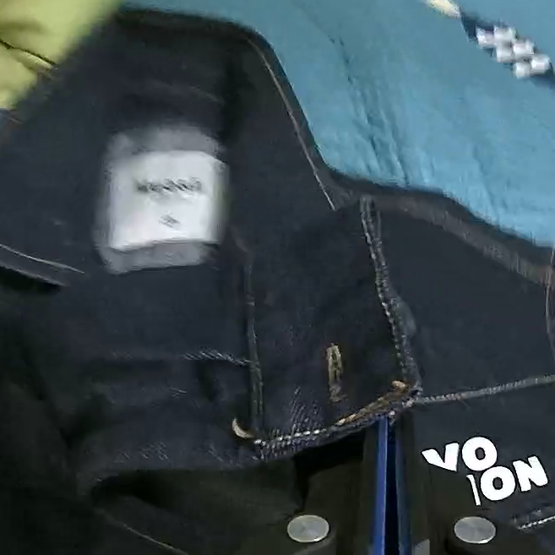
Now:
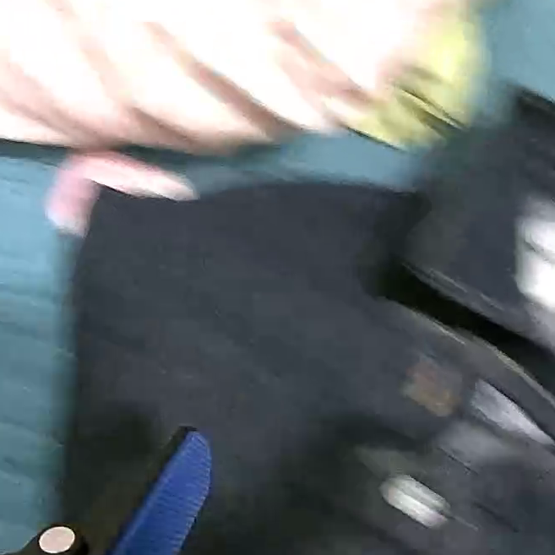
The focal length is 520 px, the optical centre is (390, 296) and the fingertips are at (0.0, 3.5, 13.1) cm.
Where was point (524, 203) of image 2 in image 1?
[117, 133]
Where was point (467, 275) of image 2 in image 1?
out of view
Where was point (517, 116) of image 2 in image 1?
[123, 39]
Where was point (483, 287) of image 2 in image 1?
[4, 235]
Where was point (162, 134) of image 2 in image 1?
out of view
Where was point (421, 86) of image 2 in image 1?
[32, 41]
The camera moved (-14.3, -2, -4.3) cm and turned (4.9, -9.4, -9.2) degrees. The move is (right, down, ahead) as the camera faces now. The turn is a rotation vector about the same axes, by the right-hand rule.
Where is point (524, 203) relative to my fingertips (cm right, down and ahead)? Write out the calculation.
In image 1: (117, 133)
Lens distortion: too large to triangulate
Depth by eye ≈ 25.9 cm
Right of the camera ≈ 6.9 cm
Down from the camera ≈ -4.8 cm
Offset = (right, down, depth) − fingertips = (6.9, -4.8, 25.9) − (0.0, 3.5, 13.1) = (6.9, -8.3, 12.8) cm
Would closing now pinch that exact spot? no
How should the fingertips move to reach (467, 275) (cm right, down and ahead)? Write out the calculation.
In image 1: out of view, so can't triangulate
Depth by eye ≈ 19.2 cm
Right of the camera = (x − centre x) × depth / focal length = (467 − 390) × 19.2 / 520 = 2.8 cm
Down from the camera = (y − centre y) × depth / focal length = (275 − 296) × 19.2 / 520 = -0.8 cm
Offset = (right, down, depth) − fingertips = (2.8, -0.8, 19.2) − (0.0, 3.5, 13.1) = (2.8, -4.3, 6.1) cm
Would closing now pinch that exact spot? no
